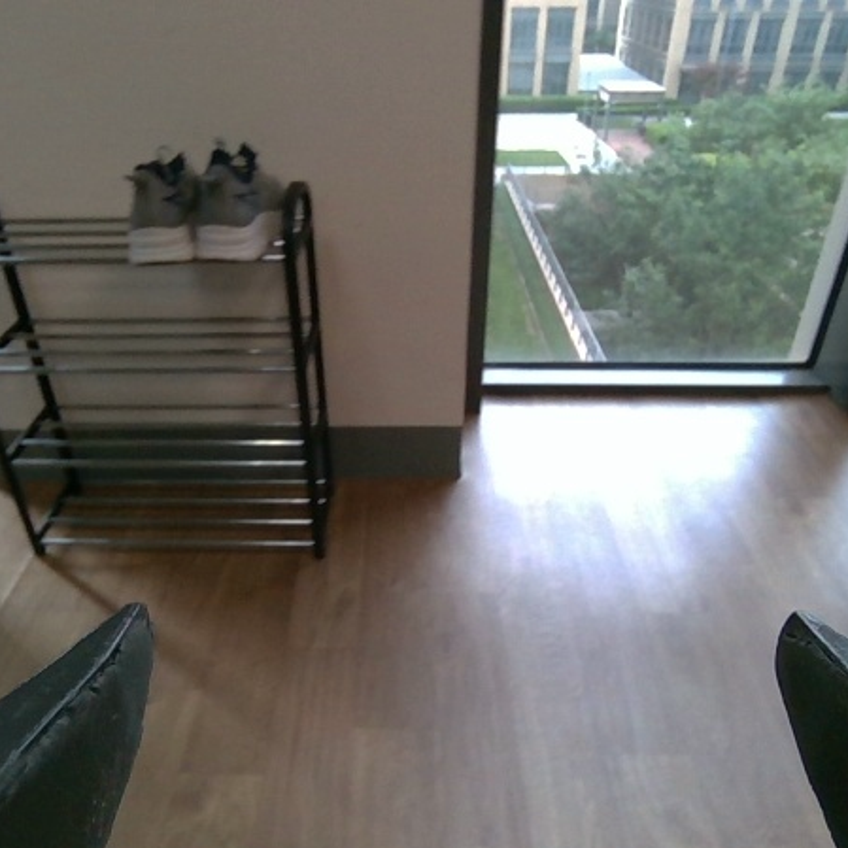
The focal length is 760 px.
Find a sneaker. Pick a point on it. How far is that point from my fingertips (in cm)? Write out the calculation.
Where the fingertips would meet: pixel (463, 631), depth ≈ 10.0 cm
Sneaker: pixel (159, 227), depth ≈ 92.0 cm
Ahead = object depth - fingertip depth = 92.0 - 10.0 = 82.0 cm
Right of the fingertips ≈ -30.9 cm
Down from the fingertips ≈ -31.1 cm
Distance = √(ahead² + right² + down²) = √(82.0² + (-30.9)² + (-31.1)²) = 93.0 cm
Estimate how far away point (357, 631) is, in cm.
108.9
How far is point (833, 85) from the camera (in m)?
1.341
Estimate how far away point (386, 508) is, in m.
1.343
